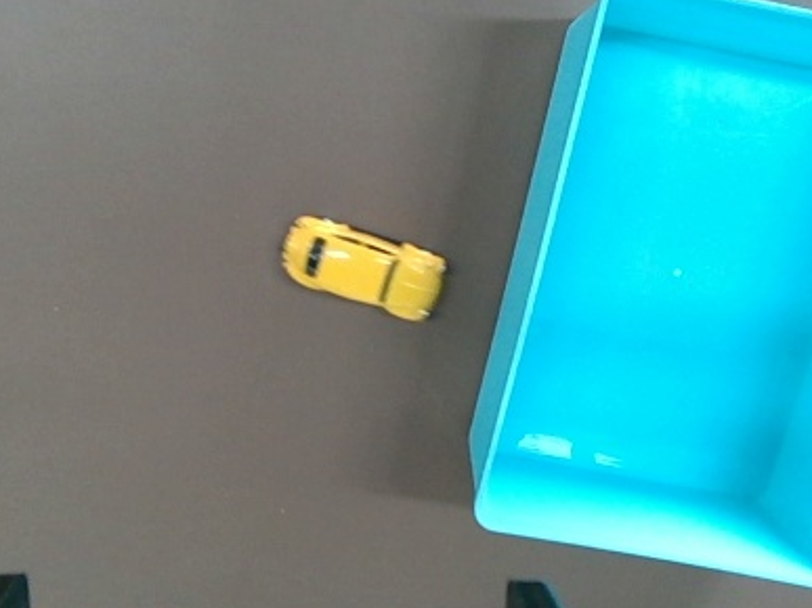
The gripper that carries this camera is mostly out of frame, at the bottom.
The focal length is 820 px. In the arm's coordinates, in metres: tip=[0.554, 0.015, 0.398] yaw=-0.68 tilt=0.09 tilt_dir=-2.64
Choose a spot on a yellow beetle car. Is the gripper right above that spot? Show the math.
Yellow beetle car: at (338, 258)
Going straight down, the gripper lands at: (325, 279)
Offset right in the image ≈ 0.009 m
Offset up in the image ≈ 0.014 m
Image right, in the arm's axes = (cos(yaw), sin(yaw)) = (cos(-0.68), sin(-0.68)) = (0.778, -0.629)
Image up, in the arm's axes = (-sin(yaw), cos(yaw)) = (0.629, 0.778)
Move = offset right × image right + offset up × image up = 0.009 × (0.778, -0.629) + 0.014 × (0.629, 0.778) = (0.016, 0.005) m
Target = tip + move = (0.554, 0.015) + (0.016, 0.005) = (0.570, 0.020) m
Length of the move = √(0.016² + 0.005²) = 0.017 m
Lined up (within 0.02 m)? 0.017 < 0.02, so yes
